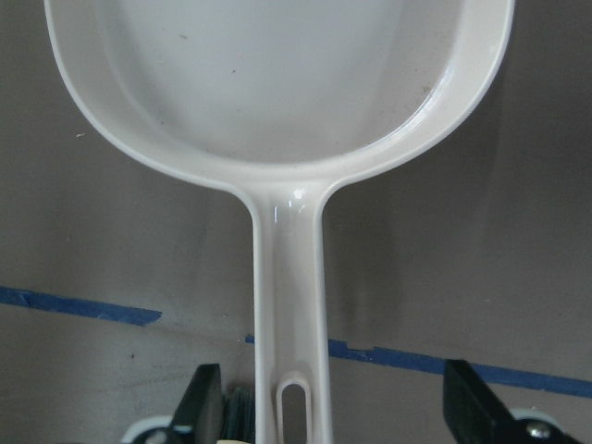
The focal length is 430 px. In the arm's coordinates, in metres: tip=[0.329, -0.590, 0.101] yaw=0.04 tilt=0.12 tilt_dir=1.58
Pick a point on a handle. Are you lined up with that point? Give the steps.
Handle: at (290, 319)
Going straight down, the gripper lands at: (326, 359)
Gap right in the image ≈ -0.014 m
Gap up in the image ≈ 0.016 m
Image right, in the arm's axes = (cos(yaw), sin(yaw)) = (cos(0.04), sin(0.04)) = (0.999, 0.040)
Image up, in the arm's axes = (-sin(yaw), cos(yaw)) = (-0.040, 0.999)
Move = gap right · image right + gap up · image up = -0.014 · (0.999, 0.040) + 0.016 · (-0.040, 0.999) = (-0.015, 0.015) m
Target = tip + move = (0.329, -0.590) + (-0.015, 0.015) = (0.314, -0.575) m
Distance to move = √((-0.015)² + 0.015²) = 0.021 m
Lined up (within 0.02 m)? 0.021 ≥ 0.02, so no
